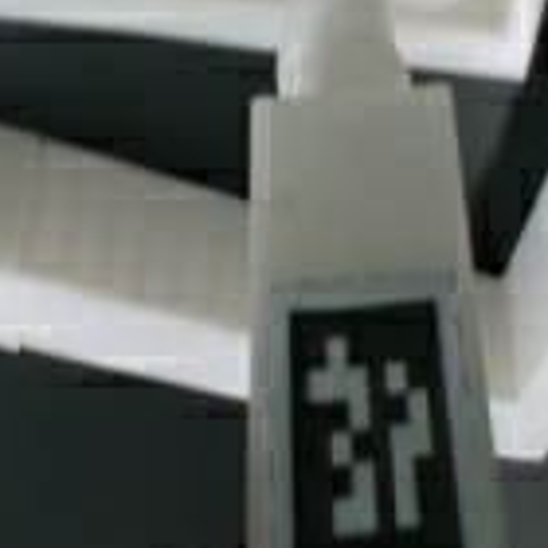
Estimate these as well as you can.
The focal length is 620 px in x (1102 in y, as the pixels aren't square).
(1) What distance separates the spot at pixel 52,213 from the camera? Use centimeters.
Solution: about 18.7 cm
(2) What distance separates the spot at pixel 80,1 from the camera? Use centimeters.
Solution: about 14.0 cm
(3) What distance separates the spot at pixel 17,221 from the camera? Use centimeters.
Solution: about 18.5 cm
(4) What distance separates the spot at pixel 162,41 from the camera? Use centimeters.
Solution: about 17.4 cm
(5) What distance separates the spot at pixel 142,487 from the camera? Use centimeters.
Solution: about 29.6 cm
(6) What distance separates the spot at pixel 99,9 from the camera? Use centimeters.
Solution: about 14.0 cm
